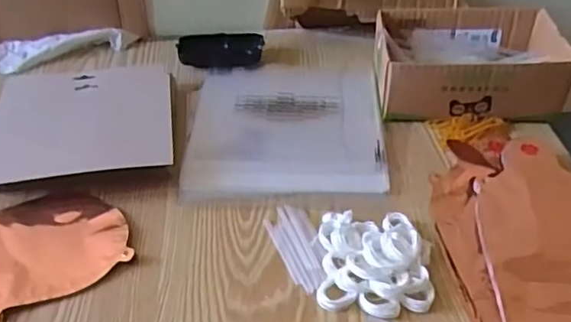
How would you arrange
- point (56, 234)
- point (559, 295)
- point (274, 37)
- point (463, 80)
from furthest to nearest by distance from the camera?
point (274, 37) → point (463, 80) → point (56, 234) → point (559, 295)

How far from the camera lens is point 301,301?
0.47 metres

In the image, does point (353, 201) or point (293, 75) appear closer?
point (353, 201)

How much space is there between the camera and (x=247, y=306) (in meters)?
0.46

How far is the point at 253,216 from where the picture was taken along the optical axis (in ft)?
1.77

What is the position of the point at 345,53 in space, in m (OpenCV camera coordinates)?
(0.076, -0.140, 0.767)

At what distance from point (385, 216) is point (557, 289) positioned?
143 millimetres

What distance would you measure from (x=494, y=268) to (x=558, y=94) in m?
0.23

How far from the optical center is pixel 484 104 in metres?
0.63

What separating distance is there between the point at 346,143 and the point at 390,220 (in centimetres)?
11.9

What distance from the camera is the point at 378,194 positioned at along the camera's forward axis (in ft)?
1.84

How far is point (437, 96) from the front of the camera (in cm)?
62.7

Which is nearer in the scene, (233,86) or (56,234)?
(56,234)

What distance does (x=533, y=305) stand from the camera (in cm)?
45.6

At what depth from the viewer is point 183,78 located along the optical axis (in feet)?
2.38

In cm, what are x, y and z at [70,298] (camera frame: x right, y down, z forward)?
(-18.3, 11.7, 46.4)

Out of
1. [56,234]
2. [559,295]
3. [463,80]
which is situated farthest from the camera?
[463,80]

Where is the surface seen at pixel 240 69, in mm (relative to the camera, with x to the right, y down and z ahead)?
(-60, -118, 743)

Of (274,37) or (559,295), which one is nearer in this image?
(559,295)

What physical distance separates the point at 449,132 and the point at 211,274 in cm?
30.0

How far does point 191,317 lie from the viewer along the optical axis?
17.84 inches

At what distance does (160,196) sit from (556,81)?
16.21 inches

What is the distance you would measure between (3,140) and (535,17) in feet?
2.02
